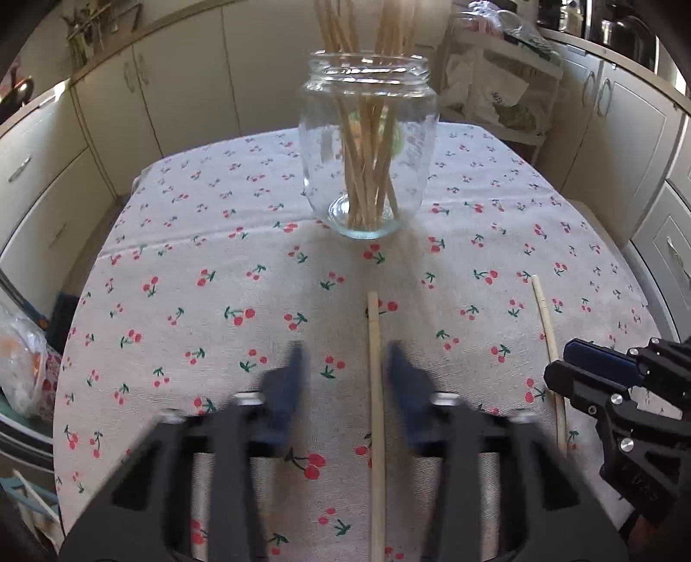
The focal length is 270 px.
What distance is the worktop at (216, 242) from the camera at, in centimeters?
18.1
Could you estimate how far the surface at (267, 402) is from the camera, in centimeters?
7.7
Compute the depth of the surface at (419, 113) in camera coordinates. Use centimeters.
11.4
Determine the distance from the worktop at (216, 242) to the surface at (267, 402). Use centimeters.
14.3
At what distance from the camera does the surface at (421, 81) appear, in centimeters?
10.5
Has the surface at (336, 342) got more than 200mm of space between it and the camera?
no
